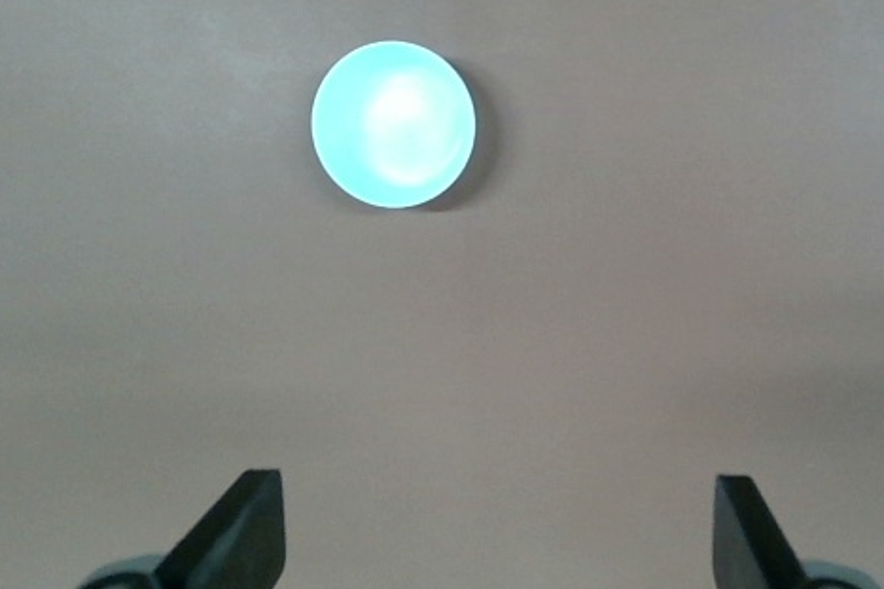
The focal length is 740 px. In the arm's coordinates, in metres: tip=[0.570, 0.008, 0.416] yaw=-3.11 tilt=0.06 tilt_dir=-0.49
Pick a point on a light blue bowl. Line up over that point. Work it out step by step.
Light blue bowl: pixel (394, 122)
Going straight down, the gripper lands at: (564, 255)
Gap right in the picture: about -0.129 m
Gap up in the picture: about 0.106 m
Picture right, in the arm's axes = (cos(yaw), sin(yaw)) = (cos(-3.11), sin(-3.11)) = (-1.000, -0.032)
Picture up, in the arm's axes = (-sin(yaw), cos(yaw)) = (0.032, -1.000)
Move = gap right * picture right + gap up * picture up = -0.129 * (-1.000, -0.032) + 0.106 * (0.032, -1.000) = (0.132, -0.102) m
New position = tip + move = (0.570, 0.008) + (0.132, -0.102) = (0.702, -0.094) m
Distance to move = sqrt(0.132^2 + (-0.102)^2) = 0.167 m
Already lined up (within 0.02 m)? 0.167 >= 0.02, so no
